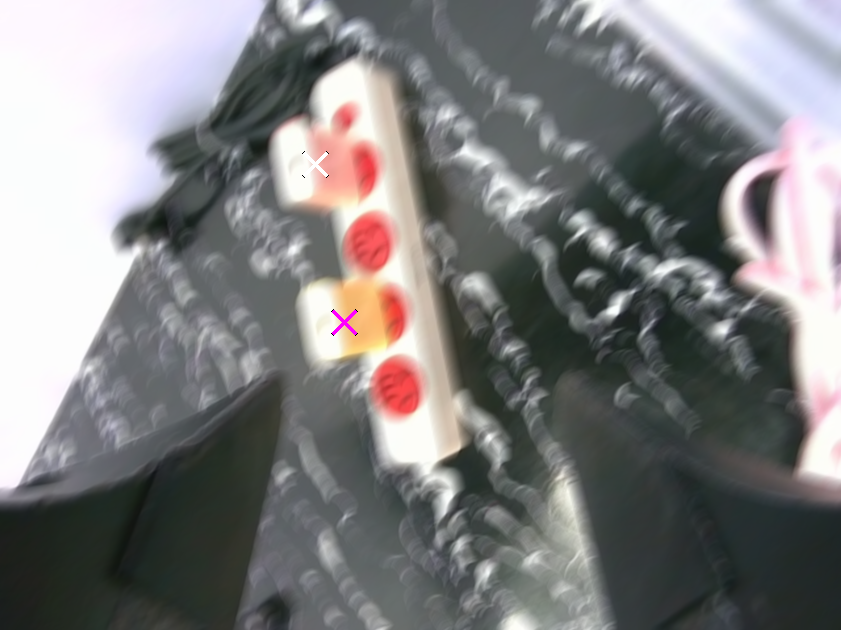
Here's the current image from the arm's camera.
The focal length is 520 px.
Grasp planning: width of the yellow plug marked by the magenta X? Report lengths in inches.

My estimate is 2.0 inches.

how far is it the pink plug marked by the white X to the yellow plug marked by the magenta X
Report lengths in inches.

I get 3.4 inches.

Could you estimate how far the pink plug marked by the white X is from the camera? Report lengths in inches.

It's about 10.9 inches away.

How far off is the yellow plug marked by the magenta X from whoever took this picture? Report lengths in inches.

The camera is 10.9 inches from the yellow plug marked by the magenta X.

